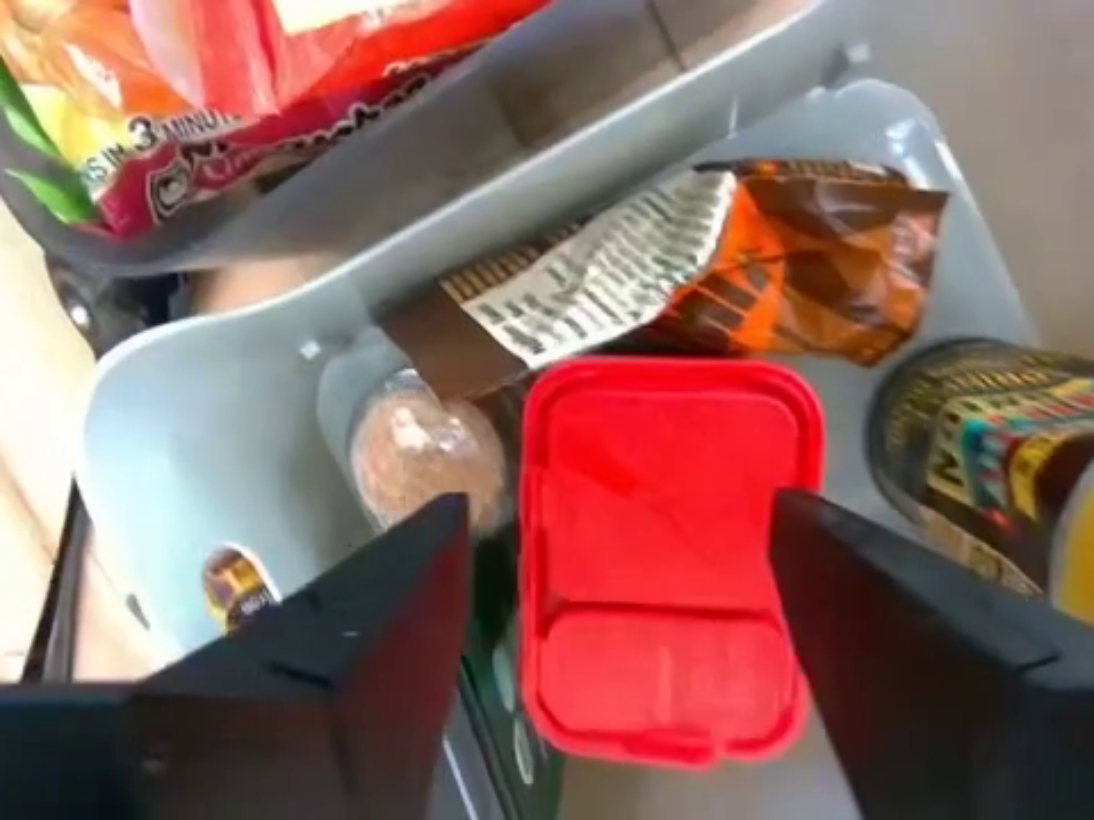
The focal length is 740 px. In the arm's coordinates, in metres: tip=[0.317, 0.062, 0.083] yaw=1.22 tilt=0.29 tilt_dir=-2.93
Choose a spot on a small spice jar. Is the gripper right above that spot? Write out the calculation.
Small spice jar: at (411, 456)
Spot straight below the gripper: (637, 516)
Error right in the picture: about -0.045 m
Error up in the picture: about 0.004 m
Picture right, in the arm's axes = (cos(yaw), sin(yaw)) = (cos(1.22), sin(1.22)) = (0.344, 0.939)
Picture up, in the arm's axes = (-sin(yaw), cos(yaw)) = (-0.939, 0.344)
Move = error right * picture right + error up * picture up = -0.045 * (0.344, 0.939) + 0.004 * (-0.939, 0.344) = (-0.019, -0.041) m
New position = tip + move = (0.317, 0.062) + (-0.019, -0.041) = (0.298, 0.021) m
Distance to move = sqrt((-0.019)^2 + (-0.041)^2) = 0.045 m
Lined up (within 0.02 m)? 0.045 >= 0.02, so no
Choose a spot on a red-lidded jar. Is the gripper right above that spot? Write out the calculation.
Red-lidded jar: at (662, 550)
Spot straight below the gripper: (637, 516)
Error right in the picture: about 0.004 m
Error up in the picture: about -0.006 m
Picture right, in the arm's axes = (cos(yaw), sin(yaw)) = (cos(1.22), sin(1.22)) = (0.344, 0.939)
Picture up, in the arm's axes = (-sin(yaw), cos(yaw)) = (-0.939, 0.344)
Move = error right * picture right + error up * picture up = 0.004 * (0.344, 0.939) + (-0.006) * (-0.939, 0.344) = (0.007, 0.002) m
New position = tip + move = (0.317, 0.062) + (0.007, 0.002) = (0.324, 0.064) m
Distance to move = sqrt(0.007^2 + 0.002^2) = 0.007 m
Lined up (within 0.02 m)? 0.007 < 0.02, so yes
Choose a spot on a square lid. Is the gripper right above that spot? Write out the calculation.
Square lid: at (753, 525)
Spot straight below the gripper: (637, 516)
Error right in the picture: about 0.017 m
Error up in the picture: about -0.001 m
Picture right, in the arm's axes = (cos(yaw), sin(yaw)) = (cos(1.22), sin(1.22)) = (0.344, 0.939)
Picture up, in the arm's axes = (-sin(yaw), cos(yaw)) = (-0.939, 0.344)
Move = error right * picture right + error up * picture up = 0.017 * (0.344, 0.939) + (-0.001) * (-0.939, 0.344) = (0.007, 0.016) m
New position = tip + move = (0.317, 0.062) + (0.007, 0.016) = (0.324, 0.078) m
Distance to move = sqrt(0.007^2 + 0.016^2) = 0.017 m
Lined up (within 0.02 m)? 0.017 < 0.02, so yes
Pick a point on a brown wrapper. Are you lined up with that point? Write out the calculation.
Brown wrapper: at (753, 253)
Spot straight below the gripper: (637, 516)
Error right in the picture: about 0.020 m
Error up in the picture: about 0.044 m
Picture right, in the arm's axes = (cos(yaw), sin(yaw)) = (cos(1.22), sin(1.22)) = (0.344, 0.939)
Picture up, in the arm's axes = (-sin(yaw), cos(yaw)) = (-0.939, 0.344)
Move = error right * picture right + error up * picture up = 0.020 * (0.344, 0.939) + 0.044 * (-0.939, 0.344) = (-0.034, 0.034) m
New position = tip + move = (0.317, 0.062) + (-0.034, 0.034) = (0.283, 0.096) m
Distance to move = sqrt((-0.034)^2 + 0.034^2) = 0.048 m
Lined up (within 0.02 m)? 0.048 >= 0.02, so no
